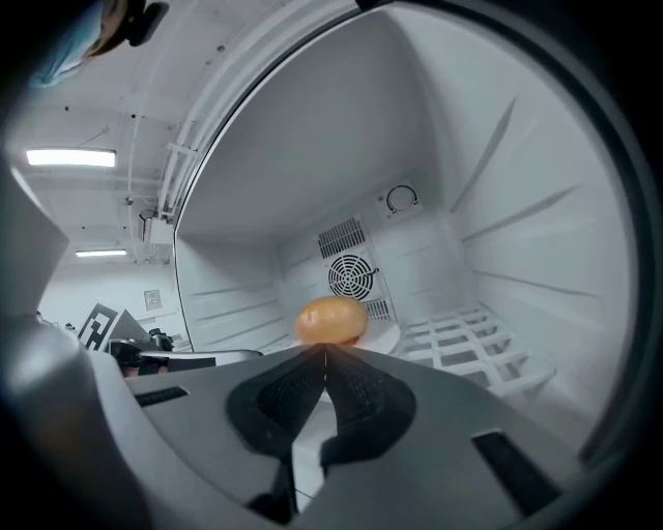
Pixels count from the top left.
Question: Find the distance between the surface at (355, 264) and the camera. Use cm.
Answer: Roughly 25.8 centimetres

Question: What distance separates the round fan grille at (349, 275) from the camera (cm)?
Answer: Roughly 26.2 centimetres

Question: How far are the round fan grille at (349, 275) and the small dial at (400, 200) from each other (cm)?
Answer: Roughly 14.6 centimetres

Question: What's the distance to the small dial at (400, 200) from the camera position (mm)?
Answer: Roughly 218 millimetres

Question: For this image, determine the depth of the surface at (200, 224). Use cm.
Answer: Roughly 20.1 centimetres

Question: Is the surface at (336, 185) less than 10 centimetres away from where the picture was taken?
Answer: No

